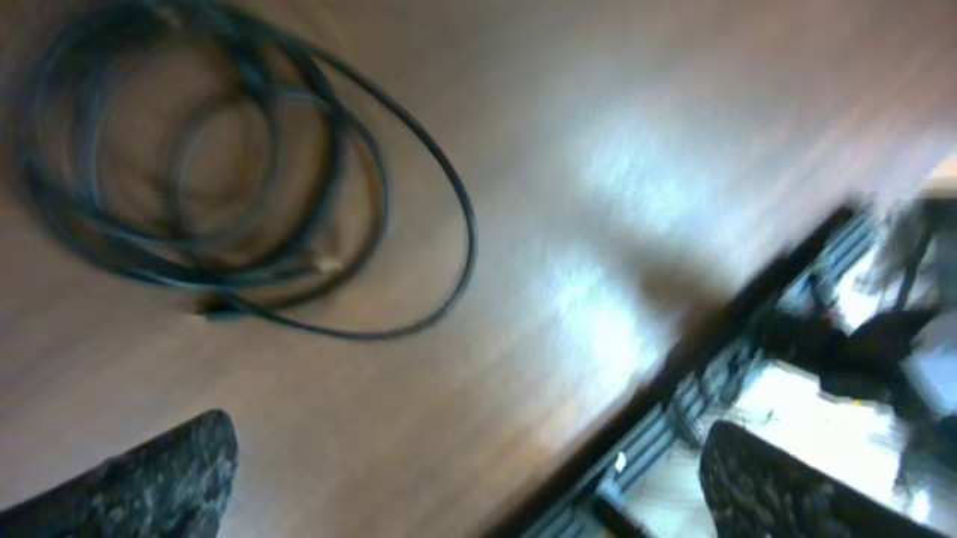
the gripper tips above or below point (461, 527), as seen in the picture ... above
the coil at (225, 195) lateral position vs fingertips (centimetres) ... left 15
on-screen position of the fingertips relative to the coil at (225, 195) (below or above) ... below
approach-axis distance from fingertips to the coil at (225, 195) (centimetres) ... 20
